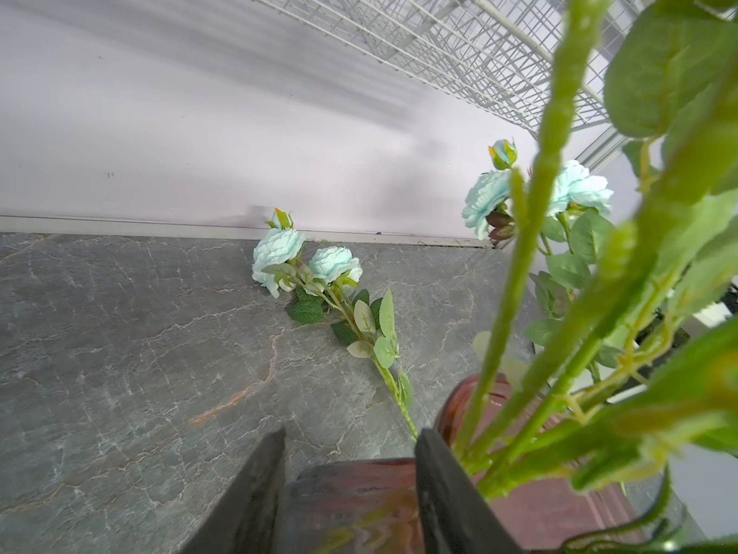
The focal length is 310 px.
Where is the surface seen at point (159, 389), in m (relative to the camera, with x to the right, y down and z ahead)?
(-0.176, 0.088, 0.248)

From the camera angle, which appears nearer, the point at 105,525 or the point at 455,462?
the point at 455,462

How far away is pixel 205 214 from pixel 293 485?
11.61 inches

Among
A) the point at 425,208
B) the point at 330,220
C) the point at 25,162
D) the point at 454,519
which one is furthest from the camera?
the point at 425,208

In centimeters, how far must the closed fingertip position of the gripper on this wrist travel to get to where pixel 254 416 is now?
21.6

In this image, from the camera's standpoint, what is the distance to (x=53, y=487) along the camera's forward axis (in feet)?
0.614

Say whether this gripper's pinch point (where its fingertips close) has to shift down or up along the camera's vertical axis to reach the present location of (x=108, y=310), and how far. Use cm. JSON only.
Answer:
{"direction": "up", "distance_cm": 2.2}

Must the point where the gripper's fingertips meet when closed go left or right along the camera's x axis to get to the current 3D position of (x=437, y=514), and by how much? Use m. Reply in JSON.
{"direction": "right", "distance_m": 0.025}

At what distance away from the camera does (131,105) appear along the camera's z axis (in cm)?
25.4

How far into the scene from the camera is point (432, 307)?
506 mm

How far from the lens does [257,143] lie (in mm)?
334

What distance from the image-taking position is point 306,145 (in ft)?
1.199

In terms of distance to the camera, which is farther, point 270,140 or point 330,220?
point 330,220

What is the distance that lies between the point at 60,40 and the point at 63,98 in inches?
1.62

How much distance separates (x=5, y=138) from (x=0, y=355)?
16.3 cm

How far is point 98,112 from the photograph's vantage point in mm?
245

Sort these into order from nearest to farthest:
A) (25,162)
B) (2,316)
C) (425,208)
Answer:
(2,316) < (25,162) < (425,208)

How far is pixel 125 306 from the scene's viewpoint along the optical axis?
0.267 meters

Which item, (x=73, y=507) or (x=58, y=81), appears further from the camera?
(x=58, y=81)

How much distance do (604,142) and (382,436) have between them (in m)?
0.680

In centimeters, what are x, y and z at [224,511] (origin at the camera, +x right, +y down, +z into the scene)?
(-2.9, 4.4, 6.0)

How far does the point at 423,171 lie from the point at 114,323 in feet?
1.440

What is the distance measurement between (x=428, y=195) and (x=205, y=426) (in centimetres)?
45.9

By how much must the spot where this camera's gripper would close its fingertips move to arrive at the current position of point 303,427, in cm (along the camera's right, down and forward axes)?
(-5.6, 8.5, 19.9)

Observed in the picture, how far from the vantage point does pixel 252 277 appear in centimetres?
35.7

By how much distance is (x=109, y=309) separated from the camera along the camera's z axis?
0.849 ft

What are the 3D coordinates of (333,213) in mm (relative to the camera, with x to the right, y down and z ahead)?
(-55, -92, 473)
